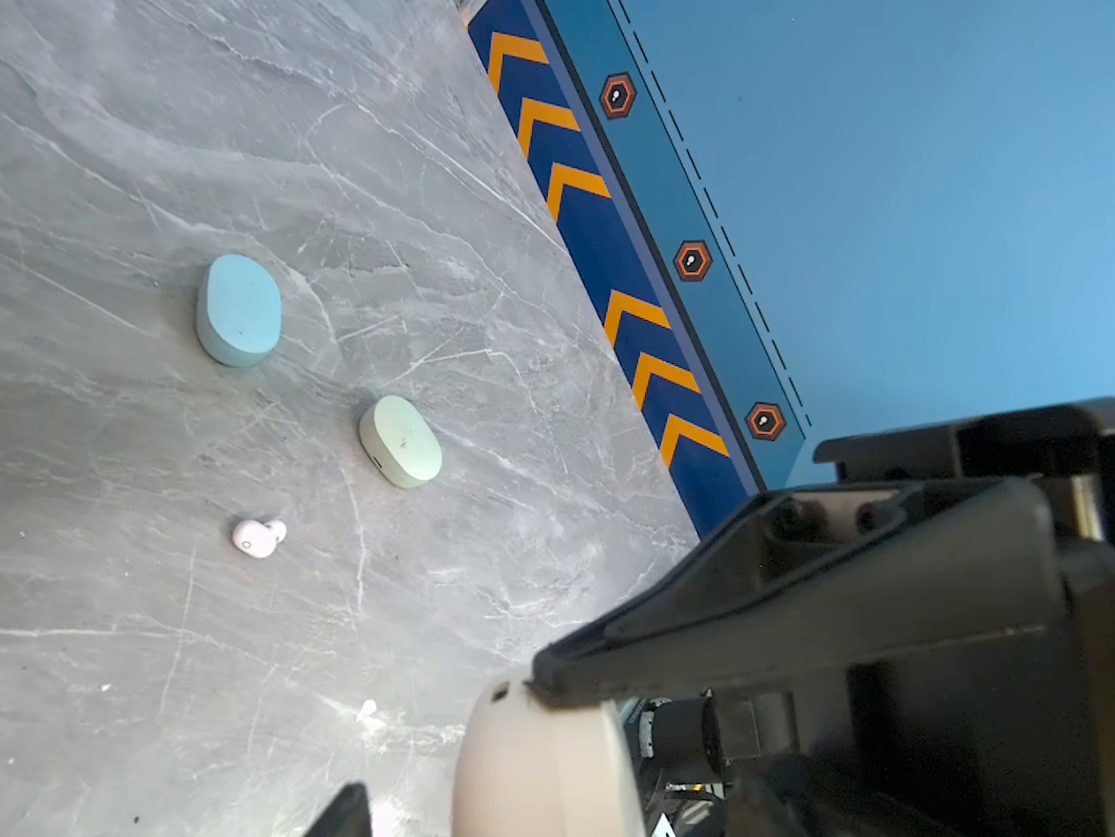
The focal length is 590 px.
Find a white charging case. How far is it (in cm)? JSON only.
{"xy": [400, 443], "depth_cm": 38.7}
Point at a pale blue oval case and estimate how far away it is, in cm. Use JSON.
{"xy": [241, 292], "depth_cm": 33.7}
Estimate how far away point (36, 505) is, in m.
0.259
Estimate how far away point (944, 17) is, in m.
0.534
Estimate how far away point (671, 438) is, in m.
0.775
